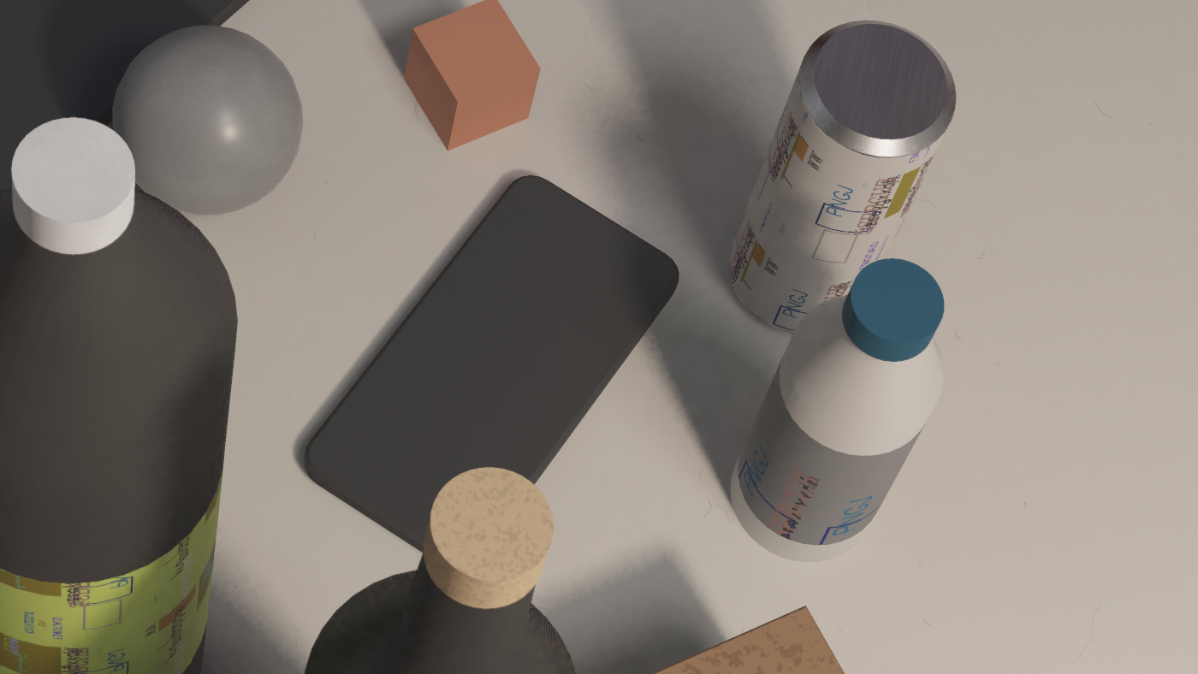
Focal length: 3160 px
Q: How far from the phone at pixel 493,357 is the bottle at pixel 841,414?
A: Just about 15.5 cm.
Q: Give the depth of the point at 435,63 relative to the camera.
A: 113.5 cm, roughly.
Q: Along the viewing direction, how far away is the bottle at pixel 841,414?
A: Its depth is about 101.1 cm.
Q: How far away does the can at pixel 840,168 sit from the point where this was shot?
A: The depth is 104.2 cm.
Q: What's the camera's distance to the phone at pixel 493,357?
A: It's roughly 111.3 cm from the lens.
